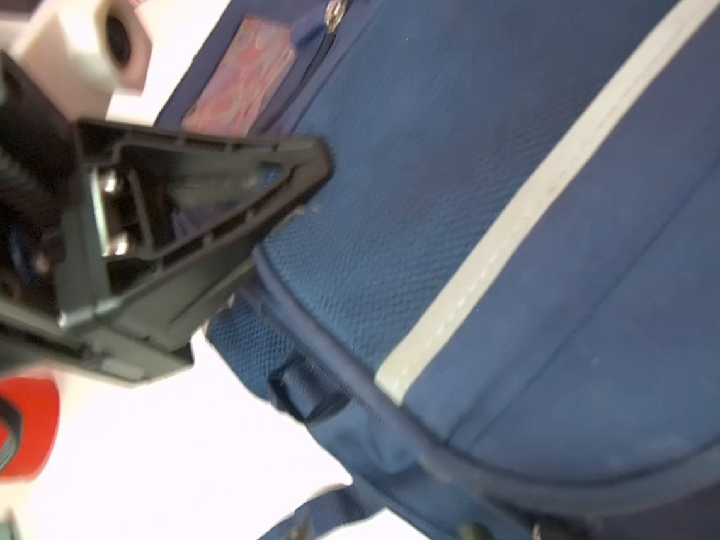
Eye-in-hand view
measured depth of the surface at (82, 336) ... 0.130 m.
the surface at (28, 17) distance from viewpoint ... 0.177 m.
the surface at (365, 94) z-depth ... 0.154 m.
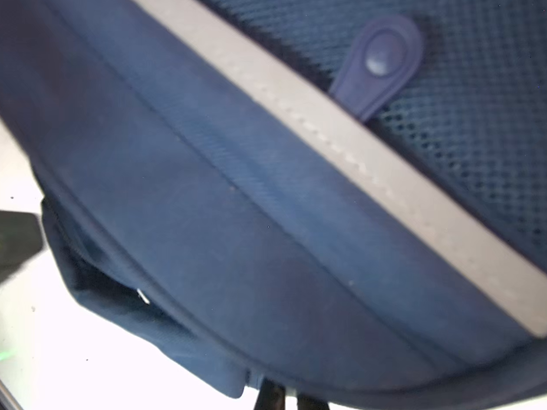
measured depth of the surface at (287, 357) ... 0.076 m.
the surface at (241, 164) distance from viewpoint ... 0.062 m.
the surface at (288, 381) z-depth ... 0.076 m.
